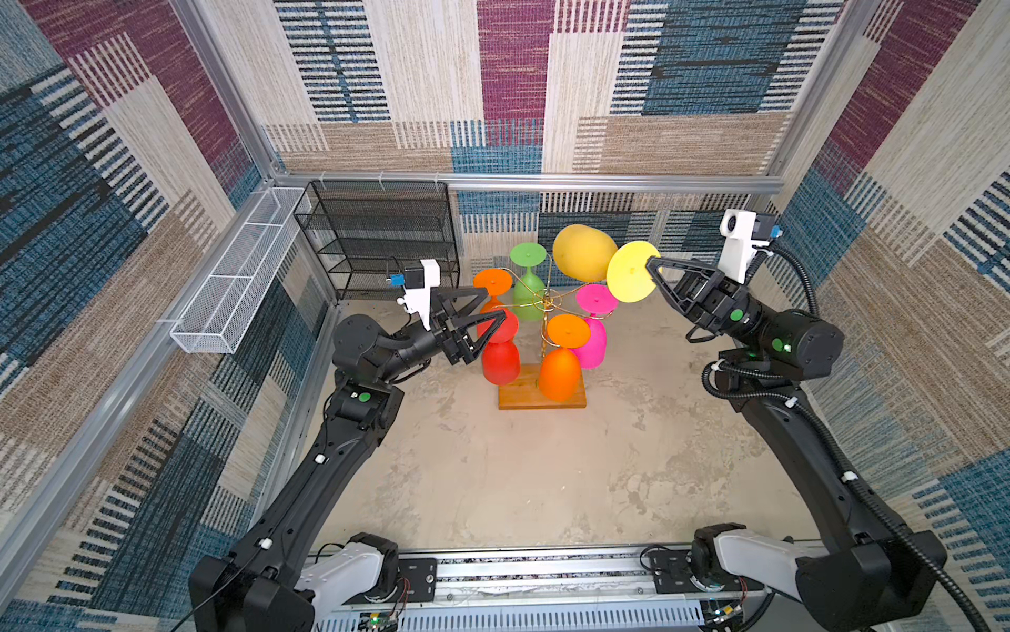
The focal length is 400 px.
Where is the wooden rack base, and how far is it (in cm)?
(518, 394), 99.4 cm
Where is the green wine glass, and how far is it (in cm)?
(528, 304), 77.1 cm
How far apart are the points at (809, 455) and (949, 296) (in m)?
0.401
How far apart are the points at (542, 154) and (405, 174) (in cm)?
33.3
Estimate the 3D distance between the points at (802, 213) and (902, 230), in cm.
25.0
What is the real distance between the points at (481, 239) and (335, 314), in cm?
50.4
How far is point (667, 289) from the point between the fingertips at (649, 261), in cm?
4.2
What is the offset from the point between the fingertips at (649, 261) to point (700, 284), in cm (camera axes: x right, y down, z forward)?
6.4, 2.8, 0.1
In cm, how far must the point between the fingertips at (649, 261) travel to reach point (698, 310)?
8.3
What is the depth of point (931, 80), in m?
0.619
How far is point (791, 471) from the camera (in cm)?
47.8
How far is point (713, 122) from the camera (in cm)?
89.2
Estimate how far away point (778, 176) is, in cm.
96.1
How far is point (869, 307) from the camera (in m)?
0.736
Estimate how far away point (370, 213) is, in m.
1.051
